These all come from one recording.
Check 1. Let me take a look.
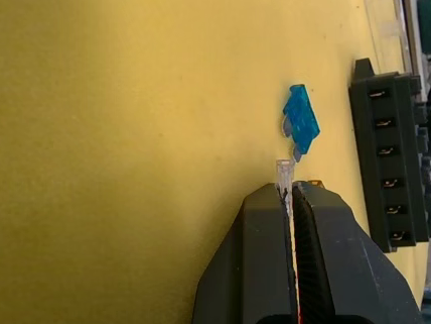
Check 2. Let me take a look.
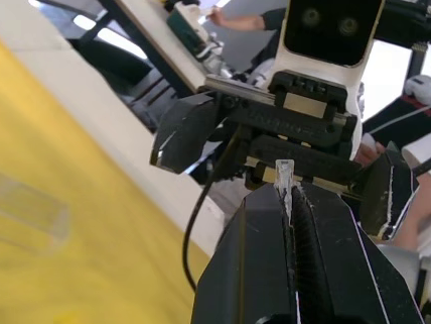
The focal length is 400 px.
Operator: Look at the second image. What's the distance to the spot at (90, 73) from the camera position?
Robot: I'd say 69.2 cm.
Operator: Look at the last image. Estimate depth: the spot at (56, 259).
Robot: I'd say 29.9 cm.
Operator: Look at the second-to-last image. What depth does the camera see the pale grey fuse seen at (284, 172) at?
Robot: It's roughly 10.2 cm from the lens.
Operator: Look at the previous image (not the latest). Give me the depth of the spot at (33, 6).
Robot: Close to 5.5 cm.
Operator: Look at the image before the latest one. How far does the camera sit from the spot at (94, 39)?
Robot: Roughly 6.2 cm from the viewpoint.
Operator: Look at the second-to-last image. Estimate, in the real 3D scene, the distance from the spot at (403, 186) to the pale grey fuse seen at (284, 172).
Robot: The distance is about 13.0 cm.
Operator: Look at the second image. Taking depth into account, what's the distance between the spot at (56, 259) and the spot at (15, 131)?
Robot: Estimated: 13.9 cm.
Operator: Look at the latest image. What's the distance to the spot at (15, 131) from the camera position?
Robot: Depth: 37.1 cm.
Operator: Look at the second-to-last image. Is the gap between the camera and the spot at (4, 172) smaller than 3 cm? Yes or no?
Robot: No
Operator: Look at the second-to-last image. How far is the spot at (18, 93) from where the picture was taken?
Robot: 5.3 cm from the camera.
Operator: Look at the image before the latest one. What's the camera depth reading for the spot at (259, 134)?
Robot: Close to 10.4 cm.
